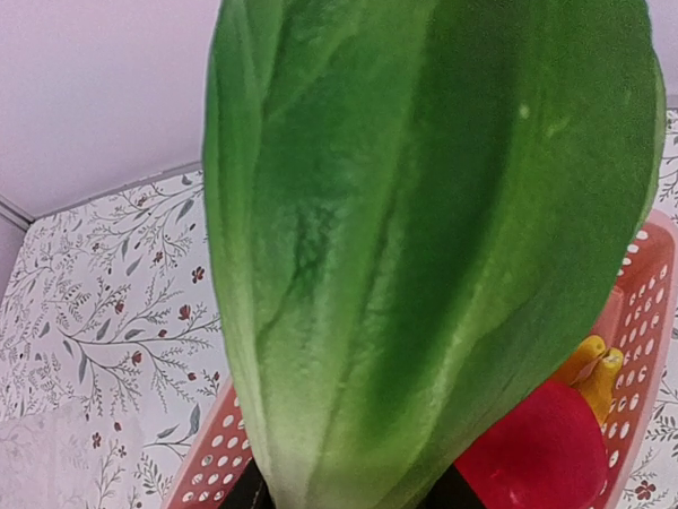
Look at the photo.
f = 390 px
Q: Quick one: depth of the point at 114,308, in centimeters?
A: 38.6 cm
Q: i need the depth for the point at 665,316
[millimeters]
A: 142 mm
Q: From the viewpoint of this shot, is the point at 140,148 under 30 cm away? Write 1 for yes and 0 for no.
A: 0
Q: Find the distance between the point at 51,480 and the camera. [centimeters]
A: 31.0 cm
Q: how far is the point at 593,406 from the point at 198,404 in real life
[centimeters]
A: 29.1 cm
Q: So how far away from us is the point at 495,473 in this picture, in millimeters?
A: 130 mm
